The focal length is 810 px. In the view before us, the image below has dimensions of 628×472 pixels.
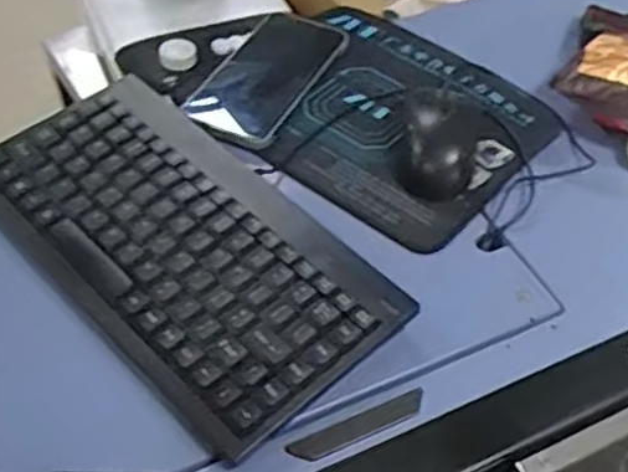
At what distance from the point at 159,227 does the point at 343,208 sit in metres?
0.129

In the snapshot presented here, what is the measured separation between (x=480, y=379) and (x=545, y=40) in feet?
1.303

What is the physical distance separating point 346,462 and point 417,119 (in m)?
0.276

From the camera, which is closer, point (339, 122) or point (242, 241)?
point (242, 241)

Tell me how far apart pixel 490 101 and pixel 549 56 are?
13.0 centimetres

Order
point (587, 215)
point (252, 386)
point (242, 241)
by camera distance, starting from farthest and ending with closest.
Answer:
1. point (587, 215)
2. point (242, 241)
3. point (252, 386)

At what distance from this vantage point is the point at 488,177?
0.595 meters

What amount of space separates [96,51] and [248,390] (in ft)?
2.509

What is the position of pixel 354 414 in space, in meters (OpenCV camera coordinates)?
(0.023, 0.103, 0.462)

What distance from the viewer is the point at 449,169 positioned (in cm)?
57.9

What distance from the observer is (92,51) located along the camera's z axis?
1076 mm

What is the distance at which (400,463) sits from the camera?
43.9 centimetres

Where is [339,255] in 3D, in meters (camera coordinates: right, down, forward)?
(0.016, 0.012, 0.501)

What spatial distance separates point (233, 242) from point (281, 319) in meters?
0.064

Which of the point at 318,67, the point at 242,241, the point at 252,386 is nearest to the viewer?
the point at 252,386

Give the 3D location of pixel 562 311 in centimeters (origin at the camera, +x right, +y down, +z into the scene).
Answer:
(16.1, 4.9, 51.7)

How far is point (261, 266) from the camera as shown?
494 mm

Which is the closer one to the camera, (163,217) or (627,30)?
(163,217)

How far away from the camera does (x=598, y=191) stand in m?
0.600

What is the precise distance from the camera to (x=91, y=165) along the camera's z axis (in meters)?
0.542

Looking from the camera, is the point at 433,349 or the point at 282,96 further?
the point at 282,96

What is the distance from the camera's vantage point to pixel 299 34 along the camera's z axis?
2.223ft

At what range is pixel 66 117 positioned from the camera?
22.42 inches
